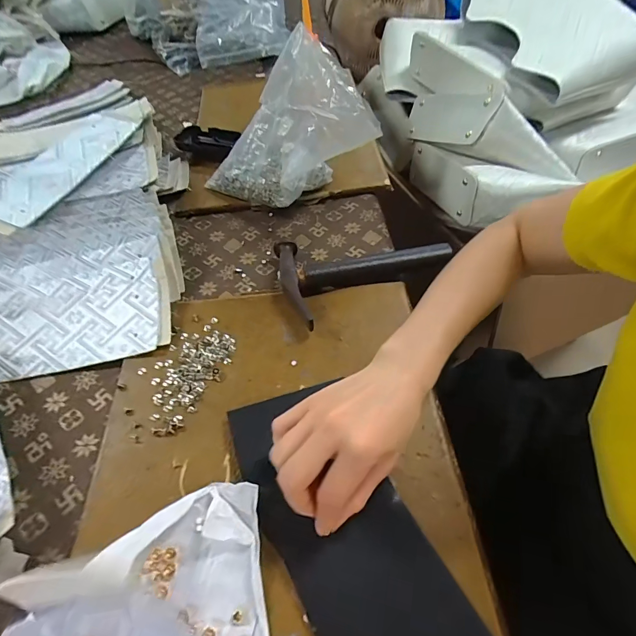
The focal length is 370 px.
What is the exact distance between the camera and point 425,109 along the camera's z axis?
2.654 ft

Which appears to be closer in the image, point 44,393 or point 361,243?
point 44,393

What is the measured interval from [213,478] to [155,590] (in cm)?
8.4

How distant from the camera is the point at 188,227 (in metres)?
0.53

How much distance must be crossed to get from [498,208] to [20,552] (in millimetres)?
740

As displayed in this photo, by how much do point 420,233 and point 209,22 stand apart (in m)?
0.63

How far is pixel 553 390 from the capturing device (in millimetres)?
480

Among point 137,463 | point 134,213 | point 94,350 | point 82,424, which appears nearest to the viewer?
point 137,463

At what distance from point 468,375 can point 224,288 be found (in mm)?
350

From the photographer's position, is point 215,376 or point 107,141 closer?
point 215,376

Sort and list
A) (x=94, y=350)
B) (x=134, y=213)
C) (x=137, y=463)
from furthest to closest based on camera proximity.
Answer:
(x=134, y=213)
(x=94, y=350)
(x=137, y=463)

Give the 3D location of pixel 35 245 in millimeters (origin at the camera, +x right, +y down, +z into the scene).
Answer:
(-349, -90, 459)

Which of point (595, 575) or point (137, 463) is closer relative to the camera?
point (137, 463)

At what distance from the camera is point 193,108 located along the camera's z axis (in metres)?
0.73

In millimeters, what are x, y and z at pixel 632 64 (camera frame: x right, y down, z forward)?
(597, -482, 707)

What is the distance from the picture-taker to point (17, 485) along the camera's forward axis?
0.34m

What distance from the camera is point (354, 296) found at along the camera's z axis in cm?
43.0

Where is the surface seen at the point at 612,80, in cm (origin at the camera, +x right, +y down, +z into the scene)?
(55.8, -45.0, 70.4)

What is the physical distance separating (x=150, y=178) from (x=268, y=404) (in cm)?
34.7

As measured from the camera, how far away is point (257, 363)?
387 millimetres

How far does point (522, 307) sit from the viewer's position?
0.74 m

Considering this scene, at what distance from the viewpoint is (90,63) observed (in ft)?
2.87

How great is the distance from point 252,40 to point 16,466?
2.602ft
